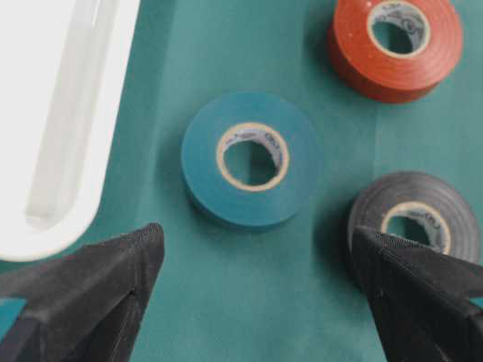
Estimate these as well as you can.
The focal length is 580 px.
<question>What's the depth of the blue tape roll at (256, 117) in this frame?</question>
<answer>29.8 cm</answer>
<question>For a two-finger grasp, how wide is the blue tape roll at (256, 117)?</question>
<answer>6.9 cm</answer>
